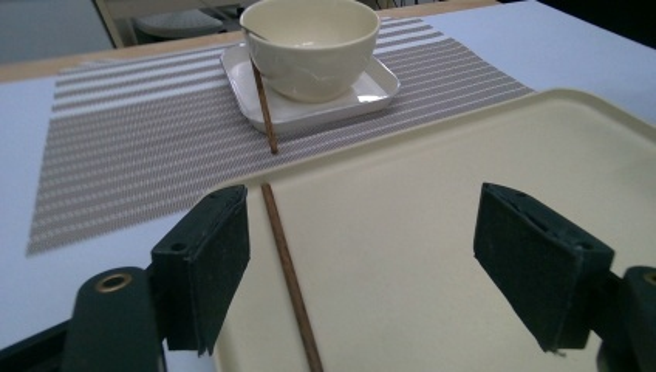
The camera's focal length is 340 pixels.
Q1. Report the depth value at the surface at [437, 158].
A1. 0.268 metres

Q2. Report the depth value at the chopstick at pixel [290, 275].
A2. 0.193 metres

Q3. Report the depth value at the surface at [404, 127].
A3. 0.299 metres

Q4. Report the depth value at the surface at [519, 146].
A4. 0.282 metres

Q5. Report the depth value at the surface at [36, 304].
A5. 0.182 metres

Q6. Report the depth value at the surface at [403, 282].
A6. 0.195 metres

